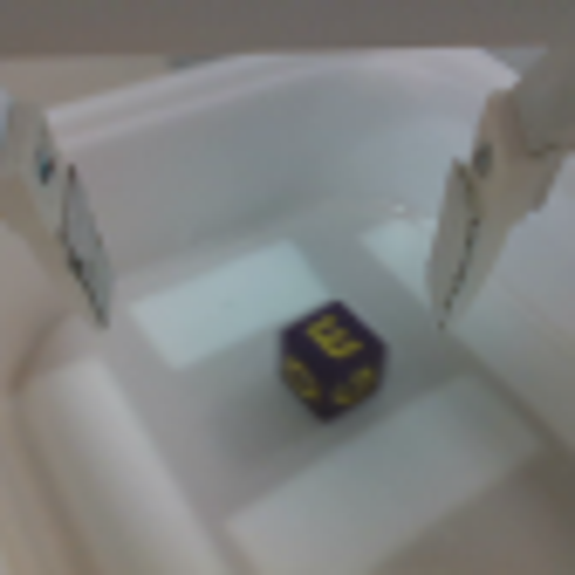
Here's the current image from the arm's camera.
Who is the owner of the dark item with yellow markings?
The photo cannot show that.

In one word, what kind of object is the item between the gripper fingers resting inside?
Container

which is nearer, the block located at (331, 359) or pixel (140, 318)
The block located at (331, 359).

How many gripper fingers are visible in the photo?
Two gripper fingers.

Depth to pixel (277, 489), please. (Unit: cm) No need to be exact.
31 cm.

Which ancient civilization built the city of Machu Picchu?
Machu Picchu was built by the Inca civilization.

